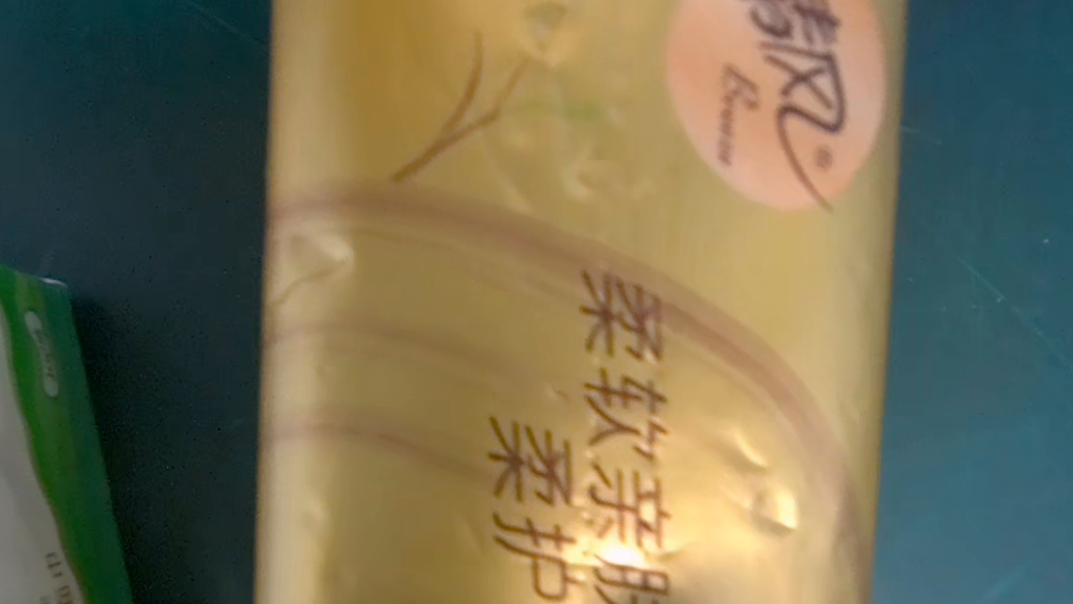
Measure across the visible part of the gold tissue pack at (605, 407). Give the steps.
Real size ≈ 7.8 cm
Edge pixels: (263, 398), (879, 416)
Size in the image = √((879 - 263)² + (416 - 398)²) = 616 px
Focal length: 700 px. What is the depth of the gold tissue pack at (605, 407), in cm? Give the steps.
Depth = focal length · real size / size in the image = 700 · 7.8 / 616 = 8.9 cm
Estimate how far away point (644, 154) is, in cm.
8.3
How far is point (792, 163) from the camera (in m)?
0.084
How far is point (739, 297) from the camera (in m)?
0.085
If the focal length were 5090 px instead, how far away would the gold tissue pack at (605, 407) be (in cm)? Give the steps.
Depth = focal length · real size / size in the image = 5090 · 7.8 / 616 = 64.5 cm
